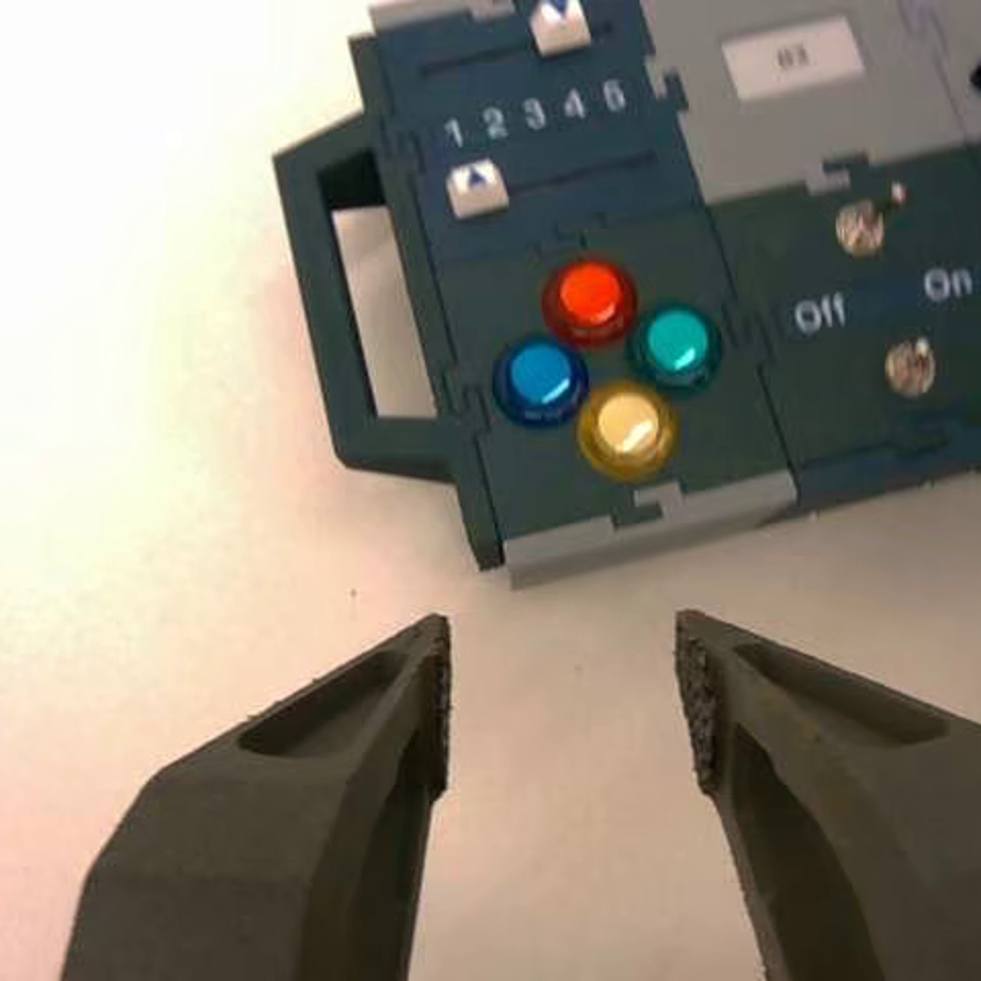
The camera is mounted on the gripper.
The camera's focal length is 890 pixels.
Prompt: Does the teal button @ (679, 338) need moving right or left to be centred horizontally in the frame?
(1) left
(2) right
Response: (1) left

Prompt: Does the yellow button @ (626, 428) measure under 0.01 m across?
(1) No
(2) Yes
Response: (1) No

Prompt: Does the orange-red button @ (589, 291) measure narrower than 0.08 m?
(1) Yes
(2) No
Response: (1) Yes

